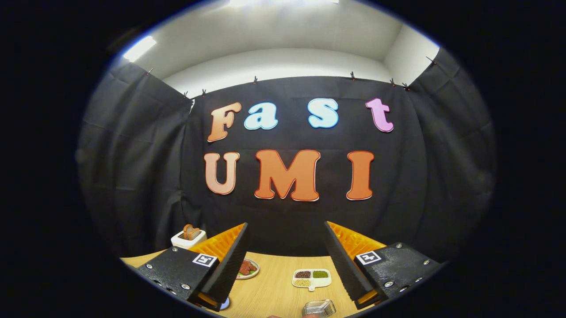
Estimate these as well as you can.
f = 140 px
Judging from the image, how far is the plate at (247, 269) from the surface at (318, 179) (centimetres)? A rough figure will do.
62 centimetres
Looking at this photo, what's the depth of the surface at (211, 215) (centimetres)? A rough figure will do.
87 centimetres
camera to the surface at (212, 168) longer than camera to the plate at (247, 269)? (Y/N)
Y
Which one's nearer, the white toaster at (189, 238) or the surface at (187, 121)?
the white toaster at (189, 238)
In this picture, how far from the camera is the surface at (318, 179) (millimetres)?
754 millimetres
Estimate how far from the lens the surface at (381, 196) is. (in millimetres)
688 millimetres
